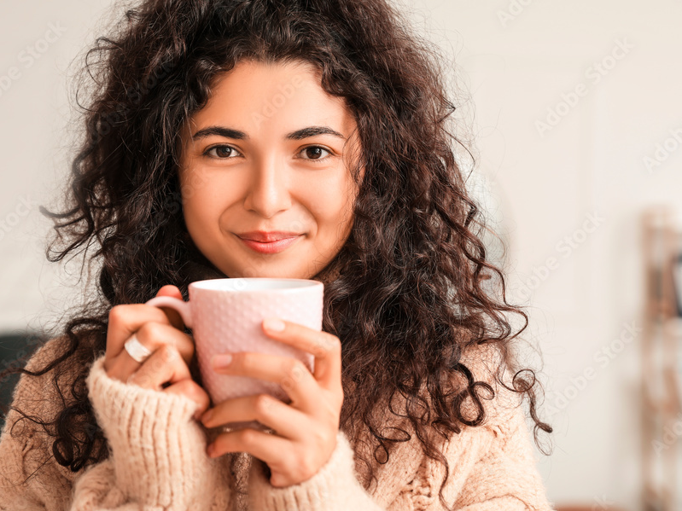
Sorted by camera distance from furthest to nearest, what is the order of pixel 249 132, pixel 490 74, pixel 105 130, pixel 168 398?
pixel 490 74, pixel 105 130, pixel 249 132, pixel 168 398

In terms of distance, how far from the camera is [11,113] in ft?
9.36

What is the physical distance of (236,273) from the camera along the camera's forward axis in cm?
89

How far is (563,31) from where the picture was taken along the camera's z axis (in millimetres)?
3052

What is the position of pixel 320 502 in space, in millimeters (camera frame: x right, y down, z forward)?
(-20, 242, 649)

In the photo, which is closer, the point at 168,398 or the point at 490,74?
the point at 168,398

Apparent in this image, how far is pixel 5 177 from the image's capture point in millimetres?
2859

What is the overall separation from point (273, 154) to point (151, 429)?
1.16ft

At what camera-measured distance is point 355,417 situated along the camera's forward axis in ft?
3.00

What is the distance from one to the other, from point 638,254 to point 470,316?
2.43m

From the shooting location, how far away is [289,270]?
2.89 ft

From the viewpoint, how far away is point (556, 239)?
121 inches

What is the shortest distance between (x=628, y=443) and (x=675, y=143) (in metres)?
1.44

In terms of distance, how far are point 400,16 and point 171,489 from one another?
812 mm

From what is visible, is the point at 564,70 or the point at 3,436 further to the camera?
the point at 564,70

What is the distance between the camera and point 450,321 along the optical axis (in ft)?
3.22

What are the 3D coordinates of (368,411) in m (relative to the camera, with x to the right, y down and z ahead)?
(0.04, 0.22, 0.91)

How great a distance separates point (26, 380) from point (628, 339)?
9.21ft

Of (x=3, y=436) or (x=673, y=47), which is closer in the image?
(x=3, y=436)

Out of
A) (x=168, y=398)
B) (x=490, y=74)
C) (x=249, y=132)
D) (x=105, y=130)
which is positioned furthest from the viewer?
(x=490, y=74)

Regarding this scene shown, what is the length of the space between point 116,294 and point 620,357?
274cm

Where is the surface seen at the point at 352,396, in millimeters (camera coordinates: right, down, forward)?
(16, 196, 922)

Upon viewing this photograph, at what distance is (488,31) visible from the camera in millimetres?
3053
